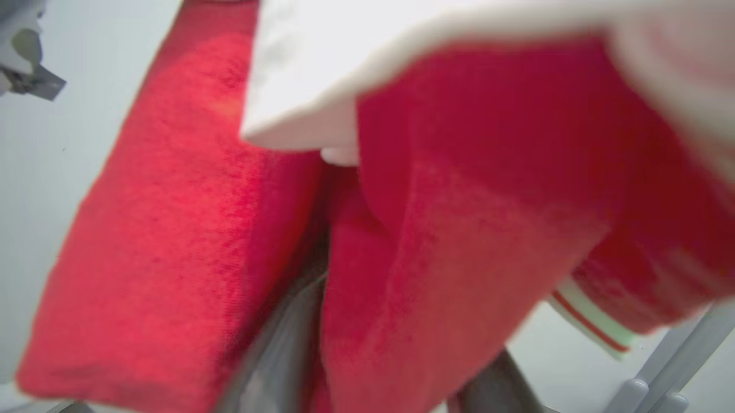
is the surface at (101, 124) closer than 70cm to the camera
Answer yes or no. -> Yes
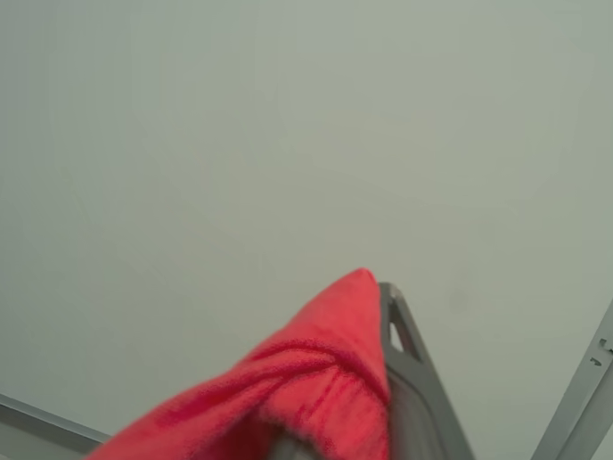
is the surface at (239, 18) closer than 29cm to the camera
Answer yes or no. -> No
